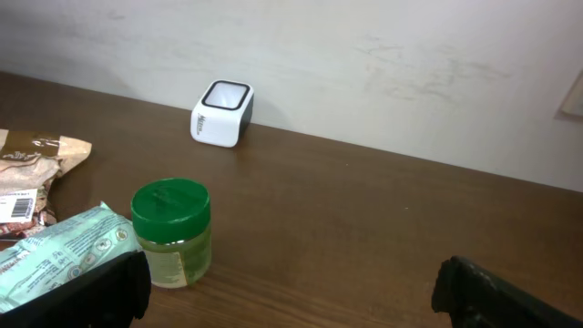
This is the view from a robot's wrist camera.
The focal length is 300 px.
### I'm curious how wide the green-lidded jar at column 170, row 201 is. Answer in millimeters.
roughly 60 millimeters

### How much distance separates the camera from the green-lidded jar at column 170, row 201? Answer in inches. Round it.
roughly 10 inches

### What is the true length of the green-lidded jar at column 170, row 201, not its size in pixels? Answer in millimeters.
roughly 100 millimeters

